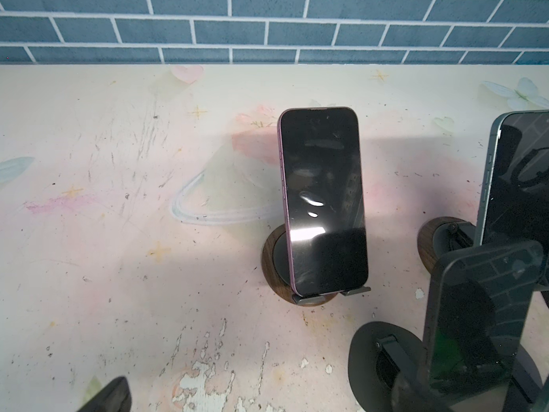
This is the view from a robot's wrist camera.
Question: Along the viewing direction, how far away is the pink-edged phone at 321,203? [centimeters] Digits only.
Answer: 23.0

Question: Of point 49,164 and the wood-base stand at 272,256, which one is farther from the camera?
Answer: point 49,164

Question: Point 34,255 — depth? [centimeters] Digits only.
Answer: 26.9

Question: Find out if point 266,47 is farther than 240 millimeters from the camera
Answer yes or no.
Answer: yes

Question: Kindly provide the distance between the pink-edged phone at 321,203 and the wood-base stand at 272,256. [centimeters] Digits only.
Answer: 8.9

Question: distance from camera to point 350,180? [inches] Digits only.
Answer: 9.3

